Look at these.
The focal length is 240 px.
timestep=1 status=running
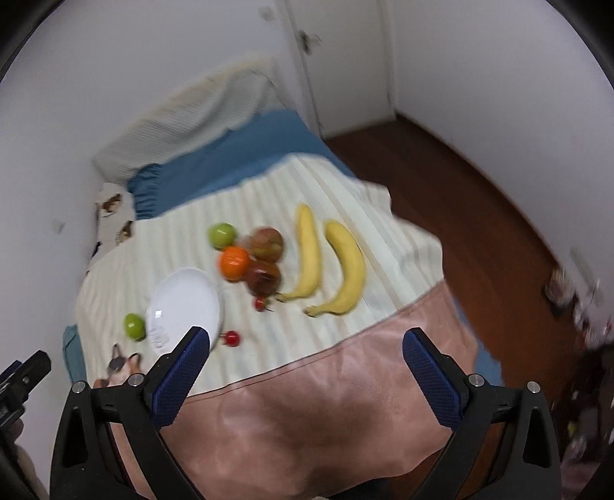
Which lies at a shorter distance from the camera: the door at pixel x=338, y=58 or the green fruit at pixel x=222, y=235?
The green fruit
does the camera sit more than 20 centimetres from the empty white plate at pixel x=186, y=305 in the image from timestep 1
Yes
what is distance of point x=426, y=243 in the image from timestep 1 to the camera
36.0 centimetres
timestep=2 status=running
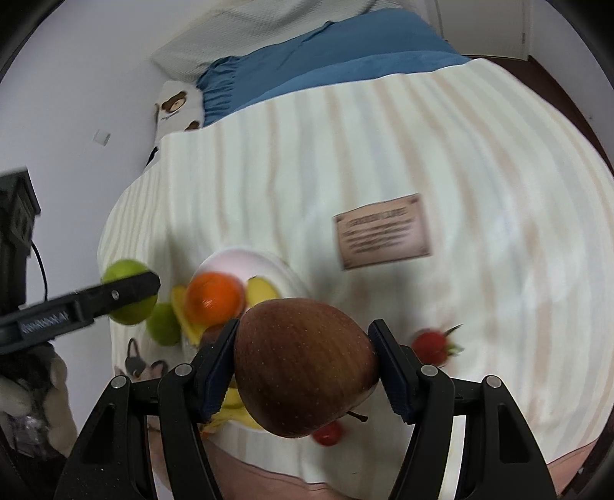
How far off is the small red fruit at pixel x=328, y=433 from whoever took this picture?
15.1 centimetres
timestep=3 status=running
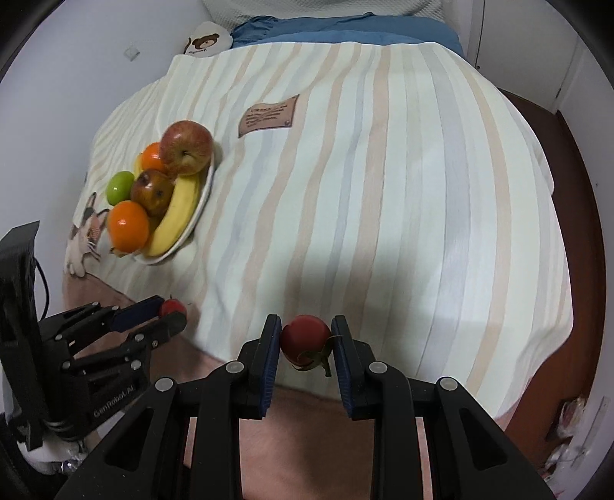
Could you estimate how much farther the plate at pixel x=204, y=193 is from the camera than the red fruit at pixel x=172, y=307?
6.7 centimetres
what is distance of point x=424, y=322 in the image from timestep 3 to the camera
13.1 centimetres
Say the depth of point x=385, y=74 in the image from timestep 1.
142.2 centimetres
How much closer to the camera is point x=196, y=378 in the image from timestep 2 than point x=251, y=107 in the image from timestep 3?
16.5 centimetres
